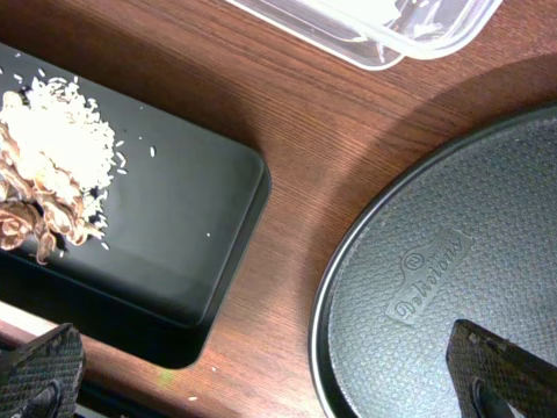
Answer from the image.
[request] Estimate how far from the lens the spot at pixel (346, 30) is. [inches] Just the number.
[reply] 9
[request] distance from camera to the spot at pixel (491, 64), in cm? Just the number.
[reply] 24
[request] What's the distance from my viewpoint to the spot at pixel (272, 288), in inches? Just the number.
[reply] 12
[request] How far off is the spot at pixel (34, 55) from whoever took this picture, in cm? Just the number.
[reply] 26
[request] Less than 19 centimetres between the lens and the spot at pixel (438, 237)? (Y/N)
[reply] N
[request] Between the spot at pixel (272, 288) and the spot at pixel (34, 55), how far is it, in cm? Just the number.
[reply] 24
